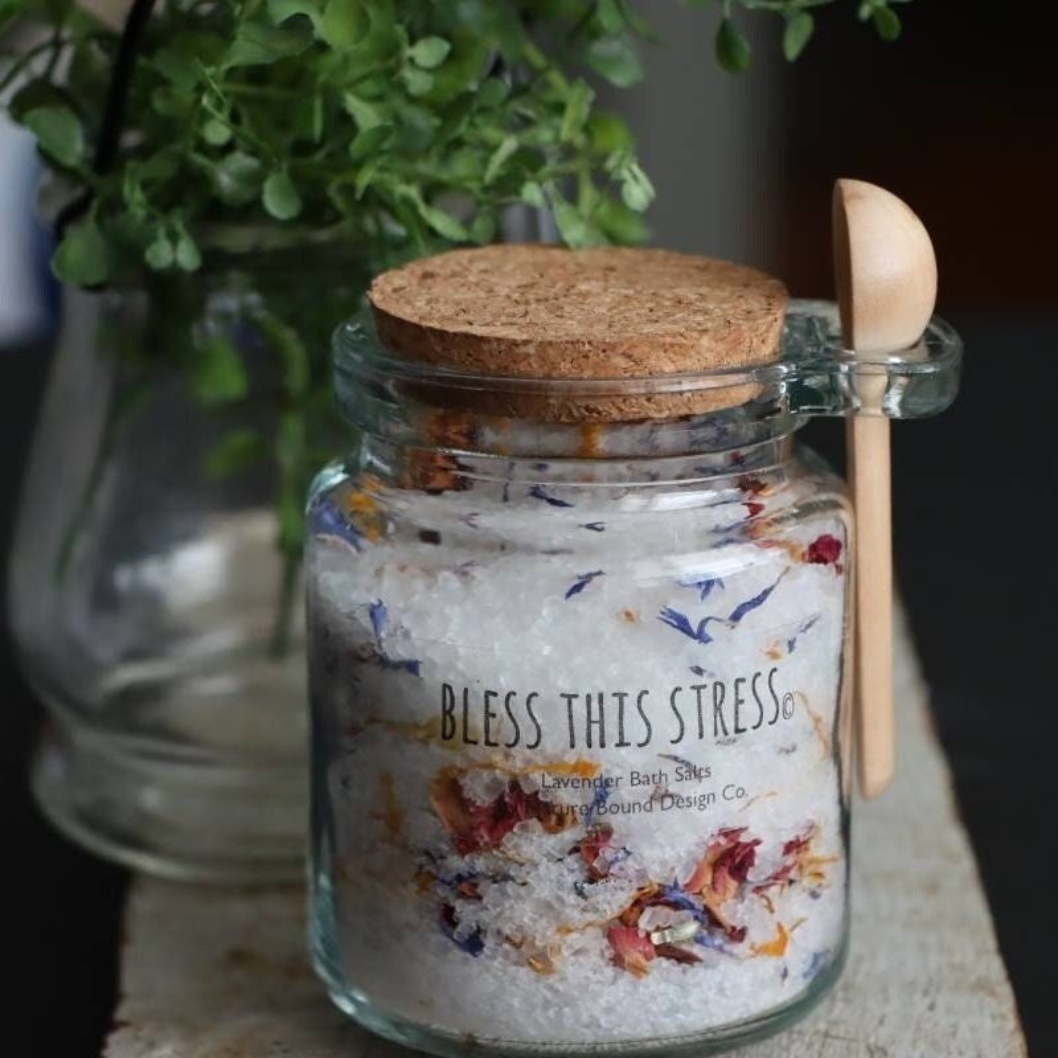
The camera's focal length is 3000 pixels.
longest dimension the jar neck
Give it in centimeters. No need to be exact. Number only. Answer: 7
What length does the cork lid have (centimeters)? No need to be exact. Number only. Answer: 6
What distance separates the glass jar rim from the camera (centimeters)? No need to be exact. Number only. Answer: 46
What's the camera's distance to the cork lid (centimeters)? No need to be exact. Number only. Answer: 45
